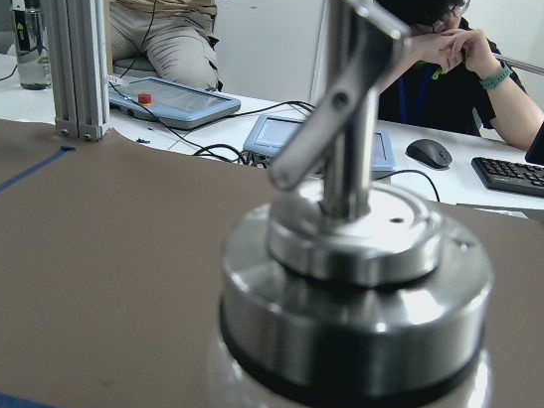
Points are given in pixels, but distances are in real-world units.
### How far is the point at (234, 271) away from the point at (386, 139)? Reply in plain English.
Straight-line distance, the point at (234, 271) to the point at (386, 139): 0.885 m.

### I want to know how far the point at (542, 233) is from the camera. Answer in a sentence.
The point at (542, 233) is at a depth of 0.543 m.

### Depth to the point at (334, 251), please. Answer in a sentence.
The point at (334, 251) sits 0.160 m from the camera.

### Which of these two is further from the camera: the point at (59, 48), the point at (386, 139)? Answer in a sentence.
Ranking the point at (59, 48) and the point at (386, 139) by depth, the farther comes out as the point at (386, 139).

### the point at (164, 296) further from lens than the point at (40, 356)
Yep

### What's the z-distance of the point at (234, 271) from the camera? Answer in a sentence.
The distance from the camera to the point at (234, 271) is 0.180 m.

